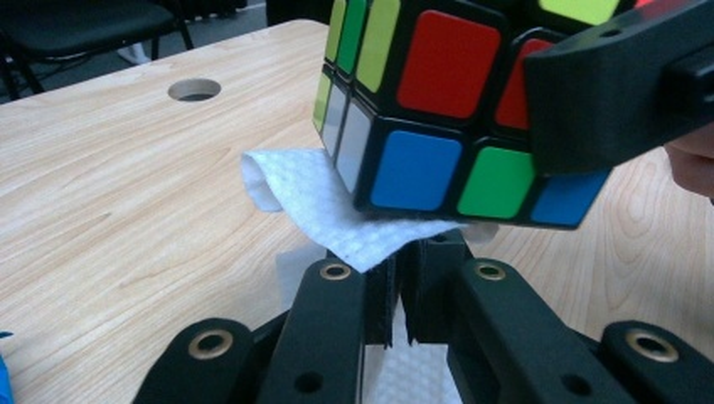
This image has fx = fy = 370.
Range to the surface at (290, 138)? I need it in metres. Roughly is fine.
around 0.31 m
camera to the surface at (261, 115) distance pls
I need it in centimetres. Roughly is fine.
around 34 cm
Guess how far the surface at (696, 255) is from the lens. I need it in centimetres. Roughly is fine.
around 25 cm
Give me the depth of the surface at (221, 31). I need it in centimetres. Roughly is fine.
around 195 cm
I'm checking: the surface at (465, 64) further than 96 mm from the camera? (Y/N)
N
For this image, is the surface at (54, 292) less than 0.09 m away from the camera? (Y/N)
N
